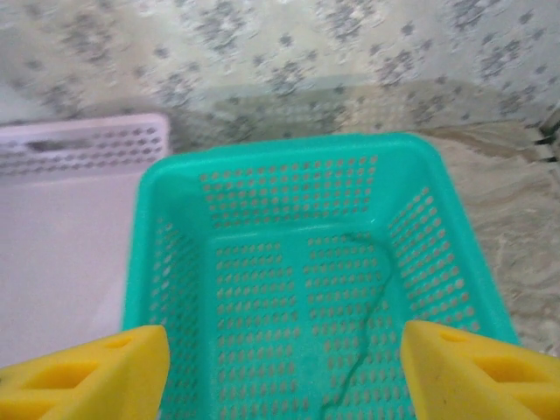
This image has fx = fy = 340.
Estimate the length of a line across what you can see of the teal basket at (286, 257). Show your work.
Actual size ≈ 25.9 cm
Edge pixels: (129, 281), (490, 274)
Size in the image = √((490 - 129)² + (281 - 274)²) = 361 px
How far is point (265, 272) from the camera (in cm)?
35.4
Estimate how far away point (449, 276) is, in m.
0.271
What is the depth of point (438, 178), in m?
0.286
